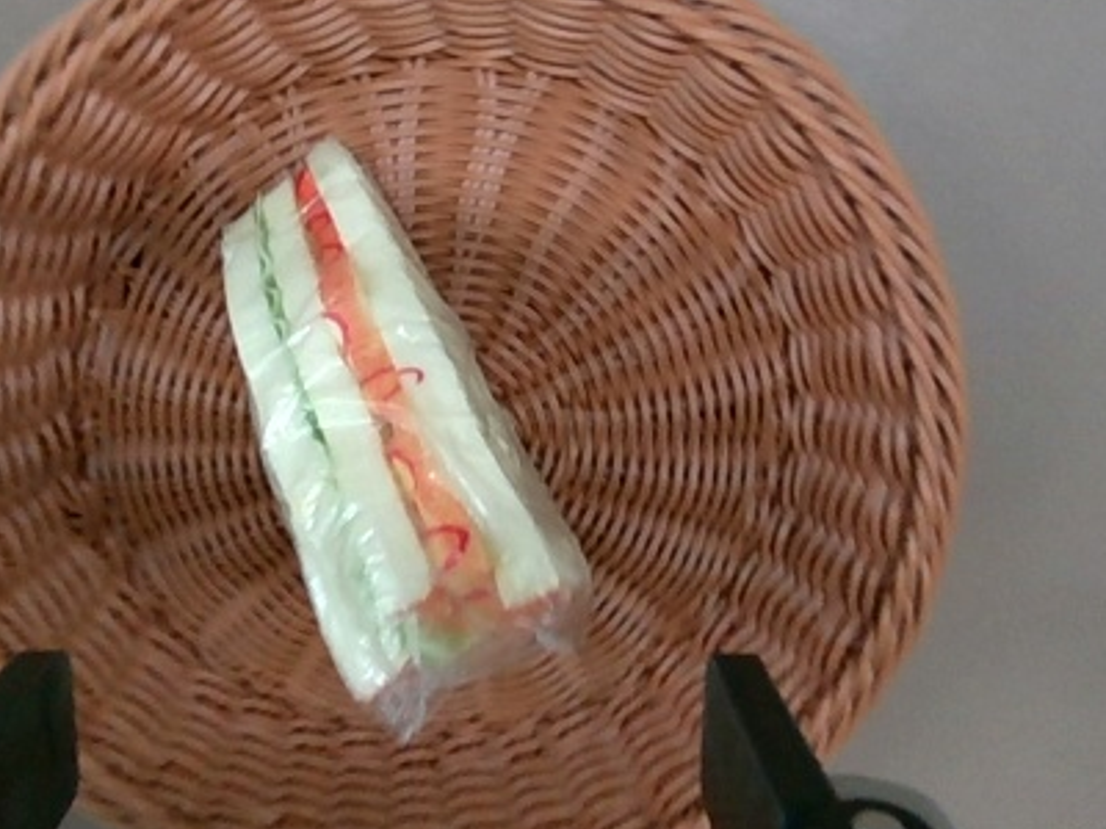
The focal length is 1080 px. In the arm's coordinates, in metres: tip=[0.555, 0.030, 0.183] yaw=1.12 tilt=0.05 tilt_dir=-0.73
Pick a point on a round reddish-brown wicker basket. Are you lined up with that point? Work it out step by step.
Round reddish-brown wicker basket: pixel (747, 368)
Where the gripper would land: (421, 513)
Gap right in the picture ~ 0.093 m
Gap up in the picture ~ 0.004 m
Picture right, in the arm's axes = (cos(yaw), sin(yaw)) = (cos(1.12), sin(1.12)) = (0.436, 0.900)
Picture up, in the arm's axes = (-sin(yaw), cos(yaw)) = (-0.900, 0.436)
Move = gap right * picture right + gap up * picture up = 0.093 * (0.436, 0.900) + 0.004 * (-0.900, 0.436) = (0.037, 0.085) m
Target = tip + move = (0.555, 0.030) + (0.037, 0.085) = (0.592, 0.115) m
Distance to move = sqrt(0.037**2 + 0.085**2) = 0.093 m
Lined up (within 0.02 m)? 0.093 >= 0.02, so no
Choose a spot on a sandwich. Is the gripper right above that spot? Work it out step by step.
Sandwich: pixel (391, 437)
Where the gripper would land: (421, 513)
Gap right in the picture ~ -0.007 m
Gap up in the picture ~ 0.011 m
Picture right, in the arm's axes = (cos(yaw), sin(yaw)) = (cos(1.12), sin(1.12)) = (0.436, 0.900)
Picture up, in the arm's axes = (-sin(yaw), cos(yaw)) = (-0.900, 0.436)
Move = gap right * picture right + gap up * picture up = -0.007 * (0.436, 0.900) + 0.011 * (-0.900, 0.436) = (-0.013, -0.002) m
Target = tip + move = (0.555, 0.030) + (-0.013, -0.002) = (0.542, 0.028) m
Distance to move = sqrt((-0.013)**2 + (-0.002)**2) = 0.013 m
Lined up (within 0.02 m)? 0.013 < 0.02, so yes
